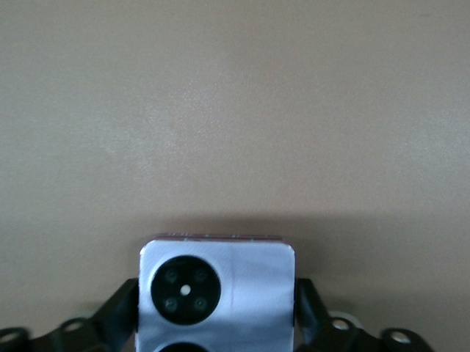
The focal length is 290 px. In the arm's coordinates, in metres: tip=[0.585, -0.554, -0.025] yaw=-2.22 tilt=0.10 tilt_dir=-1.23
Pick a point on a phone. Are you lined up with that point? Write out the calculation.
Phone: pixel (243, 292)
Going straight down, the gripper lands at: (219, 286)
Gap right in the picture ≈ 0.011 m
Gap up in the picture ≈ 0.010 m (as if seen from straight overhead; perspective puts the point's pixel below the landing spot)
Picture right, in the arm's axes = (cos(yaw), sin(yaw)) = (cos(-2.22), sin(-2.22)) = (-0.605, -0.797)
Picture up, in the arm's axes = (-sin(yaw), cos(yaw)) = (0.797, -0.605)
Move = gap right × picture right + gap up × picture up = 0.011 × (-0.605, -0.797) + 0.010 × (0.797, -0.605) = (0.001, -0.015) m
Target = tip + move = (0.585, -0.554) + (0.001, -0.015) = (0.586, -0.569) m
Distance to move = √(0.001² + (-0.015)²) = 0.015 m
Lined up (within 0.02 m)? 0.015 < 0.02, so yes
